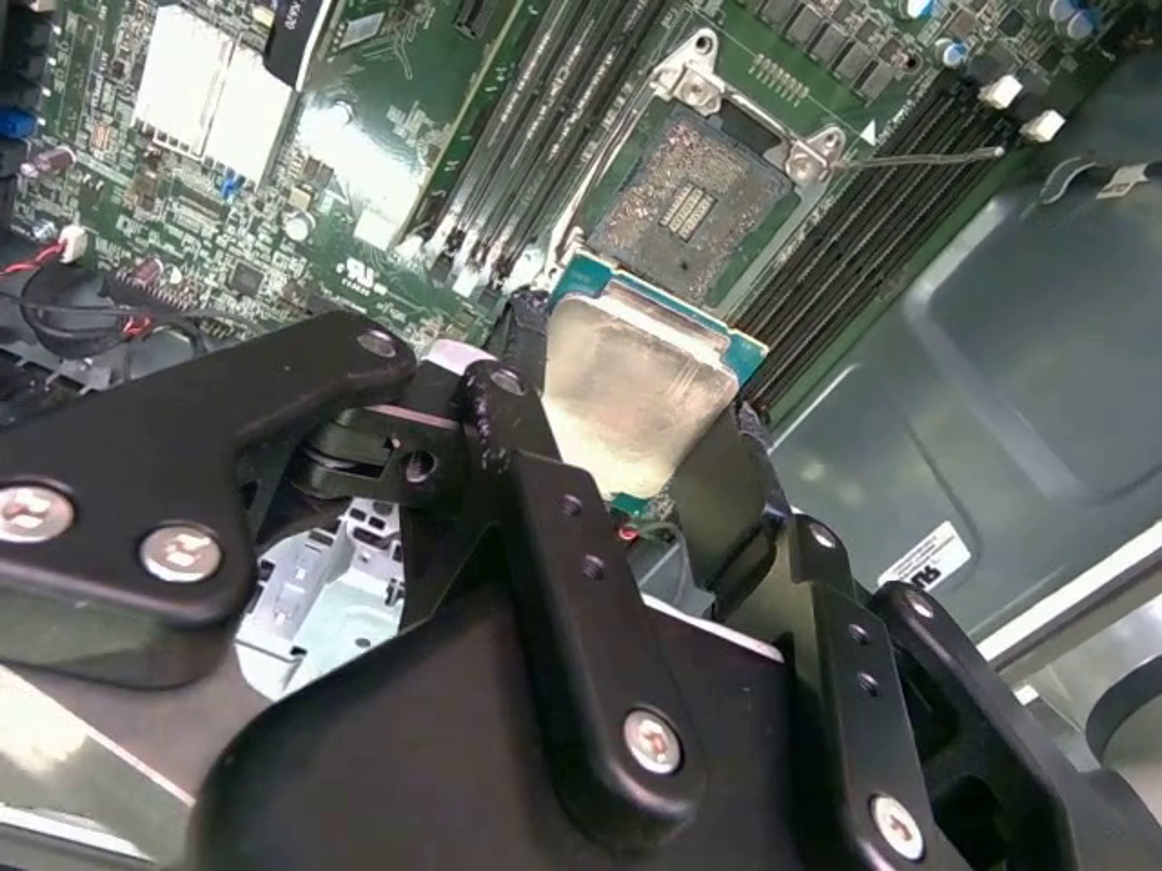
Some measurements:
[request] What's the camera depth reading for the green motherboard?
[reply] 25.5 cm
